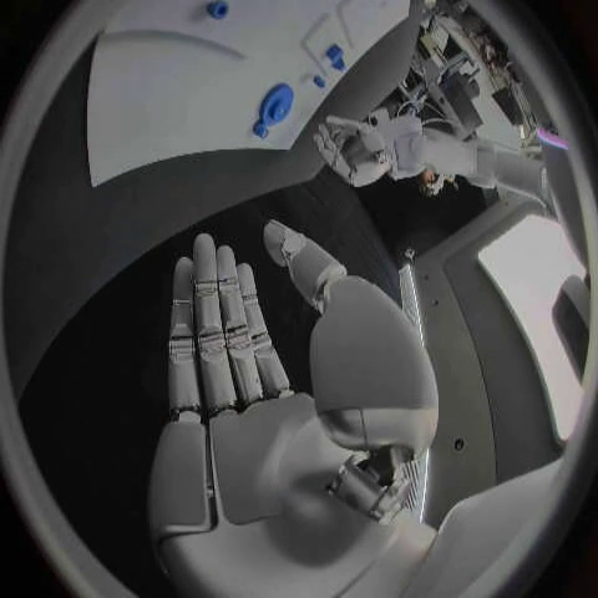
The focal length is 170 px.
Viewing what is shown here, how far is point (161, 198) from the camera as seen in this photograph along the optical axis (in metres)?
0.174

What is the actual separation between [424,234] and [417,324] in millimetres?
1267

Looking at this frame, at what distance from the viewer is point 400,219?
7.314 feet

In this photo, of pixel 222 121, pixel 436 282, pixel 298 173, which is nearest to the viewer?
pixel 222 121

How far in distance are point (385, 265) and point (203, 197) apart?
2329 millimetres

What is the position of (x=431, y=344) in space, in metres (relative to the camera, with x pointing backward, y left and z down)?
(-1.414, -1.438, 0.406)

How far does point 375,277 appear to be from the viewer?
1.739 m

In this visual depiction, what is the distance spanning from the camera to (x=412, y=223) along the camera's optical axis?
214.9 centimetres

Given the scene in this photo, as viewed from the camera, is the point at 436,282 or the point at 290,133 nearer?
the point at 290,133

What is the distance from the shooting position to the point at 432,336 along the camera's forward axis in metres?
1.445

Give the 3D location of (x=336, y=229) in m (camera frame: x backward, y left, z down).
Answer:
(-1.485, -0.377, -0.499)

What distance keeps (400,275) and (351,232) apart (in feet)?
4.932

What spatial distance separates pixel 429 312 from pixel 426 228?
1162 mm

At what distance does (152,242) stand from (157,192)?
0.087m

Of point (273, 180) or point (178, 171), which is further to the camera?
point (273, 180)

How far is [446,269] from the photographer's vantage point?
1685 millimetres

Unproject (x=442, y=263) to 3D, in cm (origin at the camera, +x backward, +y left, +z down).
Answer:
(-178.9, -203.8, -37.3)

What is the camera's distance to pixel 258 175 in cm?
36.1

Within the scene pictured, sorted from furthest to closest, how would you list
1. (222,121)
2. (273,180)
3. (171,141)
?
(273,180) > (222,121) > (171,141)

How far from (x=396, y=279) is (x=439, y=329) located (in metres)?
1.065

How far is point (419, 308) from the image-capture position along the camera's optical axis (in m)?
1.826

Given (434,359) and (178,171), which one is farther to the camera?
(434,359)

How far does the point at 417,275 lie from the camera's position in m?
2.153
